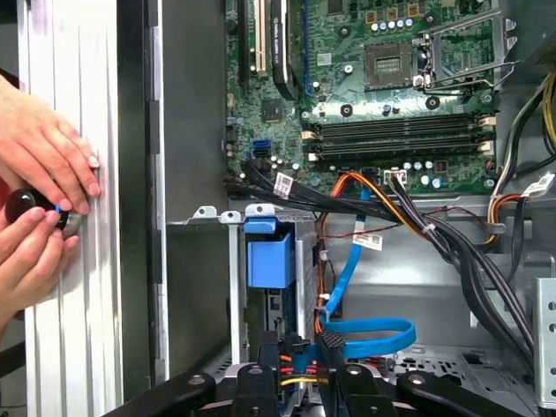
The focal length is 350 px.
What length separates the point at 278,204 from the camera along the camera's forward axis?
286mm

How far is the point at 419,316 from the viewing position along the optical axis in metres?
0.327

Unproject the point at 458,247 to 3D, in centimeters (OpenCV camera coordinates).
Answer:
(12.8, 2.8, 24.7)

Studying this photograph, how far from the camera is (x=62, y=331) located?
1.420 feet

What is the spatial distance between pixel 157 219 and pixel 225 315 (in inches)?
6.68

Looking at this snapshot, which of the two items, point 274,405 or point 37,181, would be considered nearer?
point 274,405

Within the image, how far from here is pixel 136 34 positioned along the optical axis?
204 millimetres

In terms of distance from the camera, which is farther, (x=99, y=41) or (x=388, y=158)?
(x=99, y=41)

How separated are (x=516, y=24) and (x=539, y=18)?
0.034 metres

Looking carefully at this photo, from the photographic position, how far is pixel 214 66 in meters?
0.334

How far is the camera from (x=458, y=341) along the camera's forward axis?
0.319m

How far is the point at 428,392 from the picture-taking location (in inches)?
3.97

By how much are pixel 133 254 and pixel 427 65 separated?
285mm

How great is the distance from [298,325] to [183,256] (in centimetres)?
10.9

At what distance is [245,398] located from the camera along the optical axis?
0.312 ft

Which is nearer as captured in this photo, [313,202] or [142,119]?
[142,119]

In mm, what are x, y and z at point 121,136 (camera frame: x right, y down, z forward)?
(-92, -43, 205)
